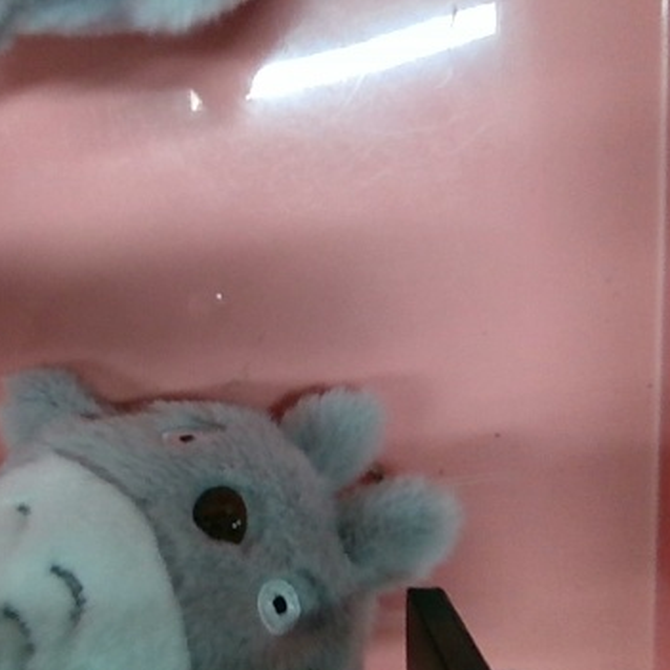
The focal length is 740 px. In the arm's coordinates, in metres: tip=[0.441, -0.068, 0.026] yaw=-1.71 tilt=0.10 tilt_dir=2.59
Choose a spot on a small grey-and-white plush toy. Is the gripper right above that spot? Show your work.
Small grey-and-white plush toy: at (167, 569)
Spot straight below the gripper: (188, 603)
Error right in the picture ~ 0.000 m
Error up in the picture ~ 0.028 m
Picture right, in the arm's axes = (cos(yaw), sin(yaw)) = (cos(-1.71), sin(-1.71)) = (-0.139, -0.990)
Picture up, in the arm's axes = (-sin(yaw), cos(yaw)) = (0.990, -0.139)
Move = error right * picture right + error up * picture up = 0.000 * (-0.139, -0.990) + 0.028 * (0.990, -0.139) = (0.028, -0.004) m
Goal = tip + move = (0.441, -0.068) + (0.028, -0.004) = (0.469, -0.072) m
Length of the move = sqrt(0.028**2 + (-0.004)**2) = 0.028 m
Lined up (within 0.02 m)? 0.028 >= 0.02, so no
